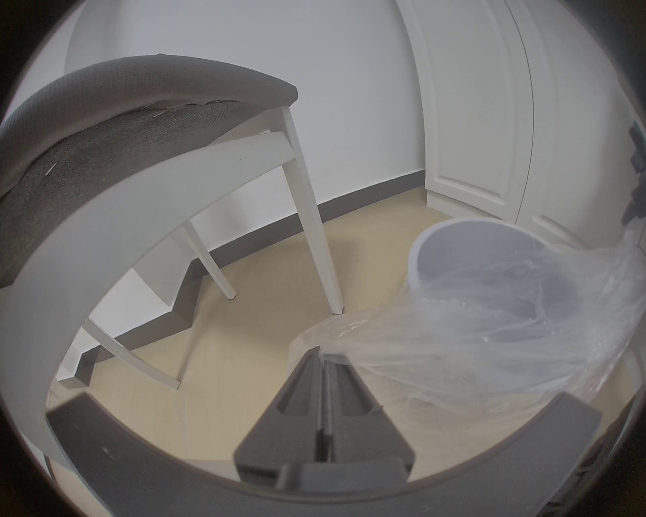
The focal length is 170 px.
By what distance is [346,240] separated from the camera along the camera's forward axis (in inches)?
25.79

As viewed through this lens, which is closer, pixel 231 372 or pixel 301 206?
pixel 301 206

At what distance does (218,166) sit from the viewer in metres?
0.102

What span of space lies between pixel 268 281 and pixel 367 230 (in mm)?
419

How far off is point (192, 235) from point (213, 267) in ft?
0.380

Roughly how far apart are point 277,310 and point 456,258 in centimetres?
43.7

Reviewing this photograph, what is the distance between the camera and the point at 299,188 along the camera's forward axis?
0.231 metres

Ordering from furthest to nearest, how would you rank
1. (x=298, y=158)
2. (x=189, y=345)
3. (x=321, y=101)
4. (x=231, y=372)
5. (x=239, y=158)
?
(x=321, y=101)
(x=189, y=345)
(x=231, y=372)
(x=298, y=158)
(x=239, y=158)

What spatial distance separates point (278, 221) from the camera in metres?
0.717

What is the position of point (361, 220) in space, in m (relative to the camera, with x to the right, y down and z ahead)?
(0.167, -0.171, 0.746)

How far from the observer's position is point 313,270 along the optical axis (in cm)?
56.9

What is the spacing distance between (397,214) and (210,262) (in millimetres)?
738

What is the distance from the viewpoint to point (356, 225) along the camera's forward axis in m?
0.724

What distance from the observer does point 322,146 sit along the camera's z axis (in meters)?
0.623

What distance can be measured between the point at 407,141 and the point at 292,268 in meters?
0.848

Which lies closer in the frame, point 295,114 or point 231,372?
point 231,372

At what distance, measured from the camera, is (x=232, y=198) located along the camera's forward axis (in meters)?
0.601

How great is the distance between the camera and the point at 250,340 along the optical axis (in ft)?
1.336

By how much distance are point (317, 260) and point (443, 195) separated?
63.2cm

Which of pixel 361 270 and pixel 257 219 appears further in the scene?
pixel 257 219

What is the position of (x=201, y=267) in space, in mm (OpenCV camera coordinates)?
(-537, 36, 670)

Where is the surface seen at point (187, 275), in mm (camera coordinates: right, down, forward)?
(-534, 65, 574)

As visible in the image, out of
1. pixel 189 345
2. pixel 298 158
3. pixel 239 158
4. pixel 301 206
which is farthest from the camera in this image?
pixel 189 345
